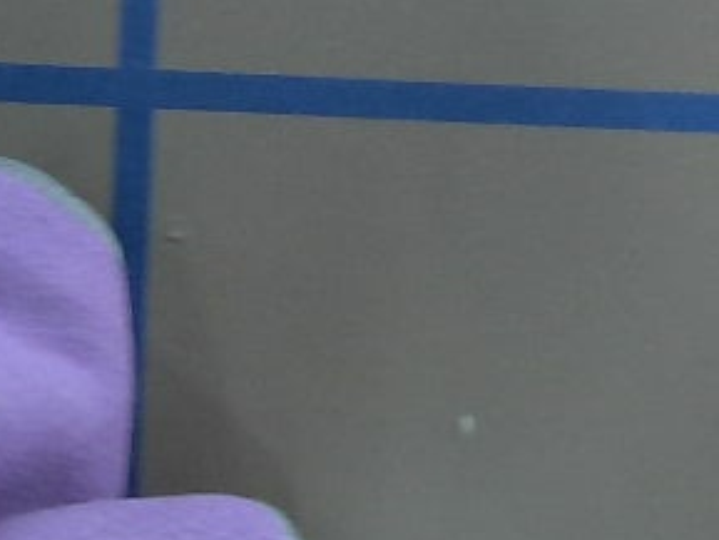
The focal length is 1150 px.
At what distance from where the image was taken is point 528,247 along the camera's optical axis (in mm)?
298

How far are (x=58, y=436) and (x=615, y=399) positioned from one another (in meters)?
0.140

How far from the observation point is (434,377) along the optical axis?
29.9cm

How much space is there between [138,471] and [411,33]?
0.134 meters

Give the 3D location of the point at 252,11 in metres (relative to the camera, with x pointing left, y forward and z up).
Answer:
(0.028, 0.292, 0.067)

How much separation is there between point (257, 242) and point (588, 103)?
0.301ft

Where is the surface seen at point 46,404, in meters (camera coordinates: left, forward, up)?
(0.072, 0.263, -0.031)

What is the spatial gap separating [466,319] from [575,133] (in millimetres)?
55

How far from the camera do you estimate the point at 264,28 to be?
11.53 inches

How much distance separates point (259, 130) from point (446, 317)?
68 mm

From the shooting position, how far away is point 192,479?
299 mm

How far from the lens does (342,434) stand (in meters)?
0.299

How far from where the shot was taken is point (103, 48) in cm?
29.2

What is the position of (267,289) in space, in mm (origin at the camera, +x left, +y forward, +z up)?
(24, 297, -5)

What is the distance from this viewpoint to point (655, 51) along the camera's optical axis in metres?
0.296

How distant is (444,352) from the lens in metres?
0.299

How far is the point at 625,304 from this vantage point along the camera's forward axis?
300 mm

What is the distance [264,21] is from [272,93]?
0.061ft
